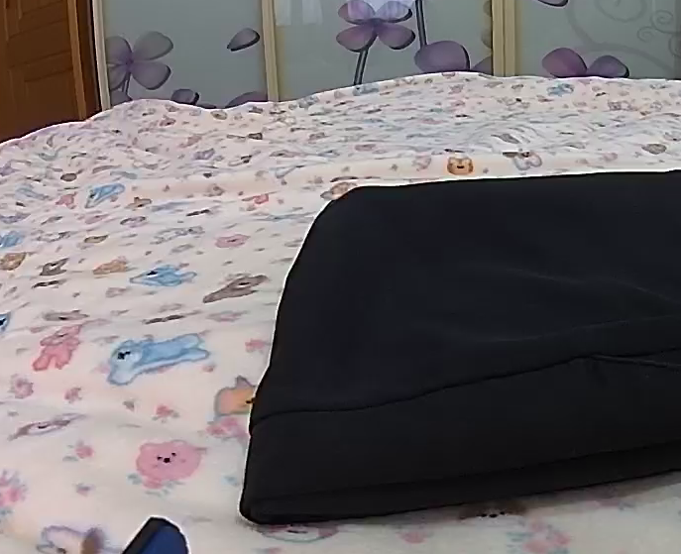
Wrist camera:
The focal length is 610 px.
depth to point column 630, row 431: 0.17 m.
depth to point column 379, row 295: 0.26 m.
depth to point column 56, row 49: 2.46 m.
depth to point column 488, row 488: 0.18 m.
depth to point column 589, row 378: 0.18 m.
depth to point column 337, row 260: 0.28 m.
